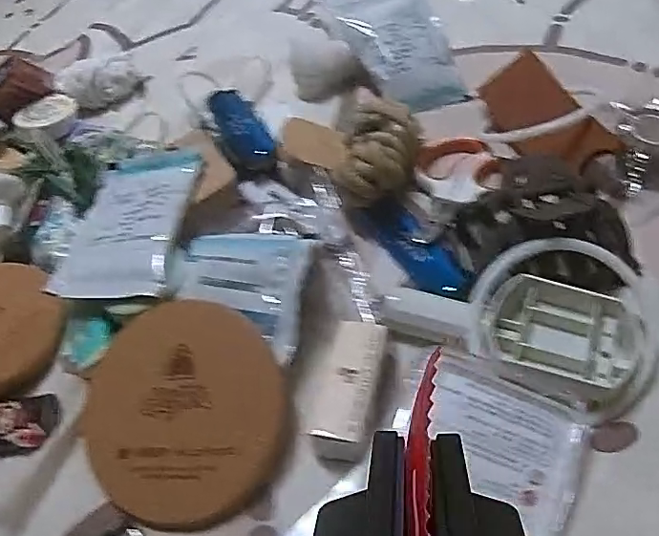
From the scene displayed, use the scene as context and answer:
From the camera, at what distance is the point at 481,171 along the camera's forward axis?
32.4cm

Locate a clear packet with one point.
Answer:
[505, 425]

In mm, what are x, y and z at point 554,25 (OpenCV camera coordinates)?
(179, -204, 434)

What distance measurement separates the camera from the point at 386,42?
379 mm

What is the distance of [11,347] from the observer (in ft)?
0.905

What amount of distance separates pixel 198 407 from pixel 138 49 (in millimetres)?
402

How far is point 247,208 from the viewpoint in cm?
32.7

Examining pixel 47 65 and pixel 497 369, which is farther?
pixel 47 65

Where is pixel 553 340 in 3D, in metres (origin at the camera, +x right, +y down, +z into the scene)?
(0.092, 0.030, 0.231)

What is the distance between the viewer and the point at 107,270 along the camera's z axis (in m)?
0.282

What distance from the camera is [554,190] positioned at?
25.2 centimetres

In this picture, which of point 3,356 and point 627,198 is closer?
point 3,356

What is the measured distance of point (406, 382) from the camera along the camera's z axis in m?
0.247

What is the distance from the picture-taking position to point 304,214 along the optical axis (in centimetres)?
31.8

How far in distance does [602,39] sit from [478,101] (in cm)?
13.6

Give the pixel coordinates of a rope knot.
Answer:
(377,153)

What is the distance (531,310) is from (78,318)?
0.222 metres

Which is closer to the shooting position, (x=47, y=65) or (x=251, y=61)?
(x=251, y=61)

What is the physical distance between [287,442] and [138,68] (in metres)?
0.381
